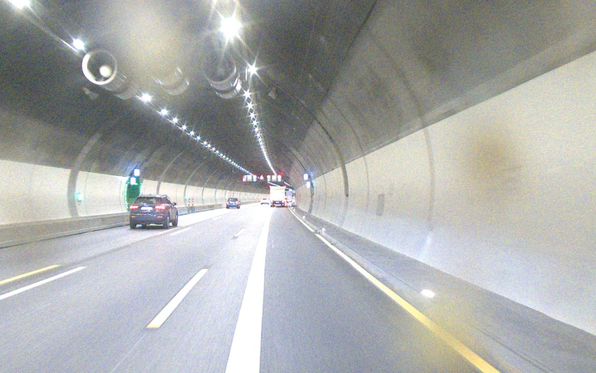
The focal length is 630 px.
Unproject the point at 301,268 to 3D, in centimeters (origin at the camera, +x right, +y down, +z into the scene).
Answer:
(8, 178, 1441)

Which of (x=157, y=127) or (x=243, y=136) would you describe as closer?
(x=157, y=127)

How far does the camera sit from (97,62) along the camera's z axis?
27660 mm

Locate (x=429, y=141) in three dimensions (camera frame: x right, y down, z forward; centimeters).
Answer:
(308, -100, 1494)

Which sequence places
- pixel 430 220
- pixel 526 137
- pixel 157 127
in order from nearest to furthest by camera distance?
pixel 526 137 → pixel 430 220 → pixel 157 127

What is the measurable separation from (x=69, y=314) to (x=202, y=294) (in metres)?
2.38

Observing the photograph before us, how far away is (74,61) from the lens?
27495 mm

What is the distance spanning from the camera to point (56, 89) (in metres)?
29.2

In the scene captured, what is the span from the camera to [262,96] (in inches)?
1476

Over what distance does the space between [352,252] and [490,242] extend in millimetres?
6969

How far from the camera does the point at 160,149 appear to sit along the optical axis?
60203mm

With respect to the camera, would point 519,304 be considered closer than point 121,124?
Yes

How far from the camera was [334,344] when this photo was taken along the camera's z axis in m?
6.95

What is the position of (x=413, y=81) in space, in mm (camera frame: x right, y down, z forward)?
(2604, -2232, 14295)

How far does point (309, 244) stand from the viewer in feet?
69.8

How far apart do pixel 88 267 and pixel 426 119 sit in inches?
333

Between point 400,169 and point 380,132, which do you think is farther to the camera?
point 380,132

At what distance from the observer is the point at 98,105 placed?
117 feet

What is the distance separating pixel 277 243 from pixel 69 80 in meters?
13.9

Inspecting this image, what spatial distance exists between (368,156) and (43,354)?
60.2 ft

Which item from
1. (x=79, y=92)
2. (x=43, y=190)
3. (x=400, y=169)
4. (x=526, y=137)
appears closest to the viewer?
(x=526, y=137)

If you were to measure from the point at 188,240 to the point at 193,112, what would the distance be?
28745 mm

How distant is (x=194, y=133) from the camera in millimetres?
62839
